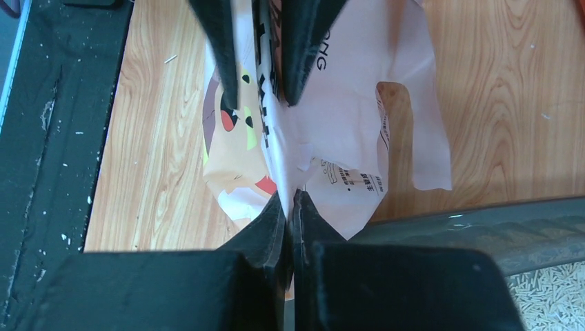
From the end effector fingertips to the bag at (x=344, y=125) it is 57 mm.
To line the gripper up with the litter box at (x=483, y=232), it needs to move 124 mm to the right.
